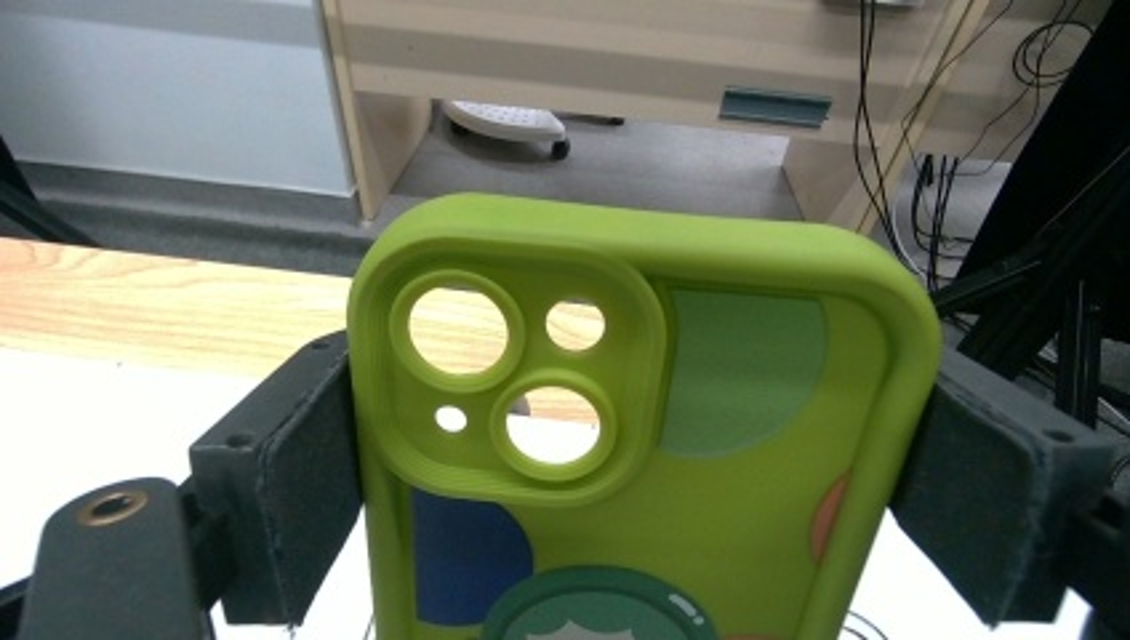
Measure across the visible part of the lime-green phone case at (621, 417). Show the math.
Actual span ≈ 7.6 cm
Opposite edges: (358, 417), (915, 417)
Apparent span = 915 - 358 = 557 px
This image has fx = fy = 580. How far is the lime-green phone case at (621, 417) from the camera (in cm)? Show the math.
Depth = focal length × actual span / apparent span = 580 × 7.6 / 557 = 7.9 cm
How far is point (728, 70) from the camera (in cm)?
113.8
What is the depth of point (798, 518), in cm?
8.6
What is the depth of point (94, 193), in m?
1.430
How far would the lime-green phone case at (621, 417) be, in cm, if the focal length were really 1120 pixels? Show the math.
Depth = focal length × actual span / apparent span = 1120 × 7.6 / 557 = 15.3 cm
